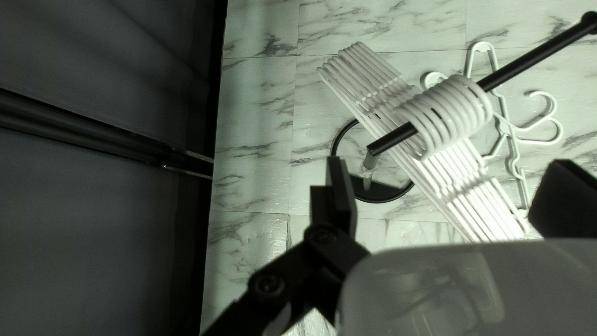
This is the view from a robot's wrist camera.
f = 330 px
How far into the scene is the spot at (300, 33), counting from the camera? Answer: 26 inches
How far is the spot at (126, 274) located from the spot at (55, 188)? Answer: 8 inches
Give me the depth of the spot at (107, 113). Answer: 21 inches
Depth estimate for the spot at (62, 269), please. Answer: 19 inches
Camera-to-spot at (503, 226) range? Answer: 14 inches
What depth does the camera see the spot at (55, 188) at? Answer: 18 inches
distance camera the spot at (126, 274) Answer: 23 inches
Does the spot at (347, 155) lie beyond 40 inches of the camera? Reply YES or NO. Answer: NO
